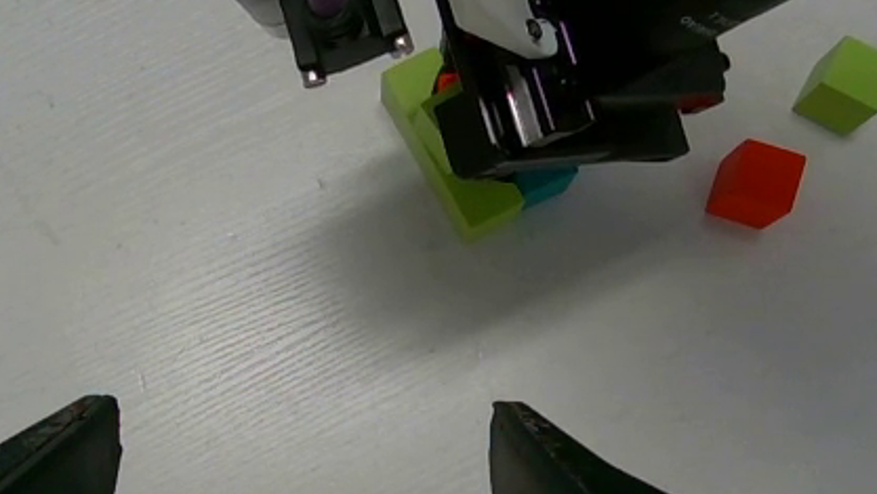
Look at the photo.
For the red cube at <758, 179>, is its width over 5.3 centimeters? True or false?
False.
In this picture, how far from the camera is the red cube at <758, 179>?
32.1 centimeters.
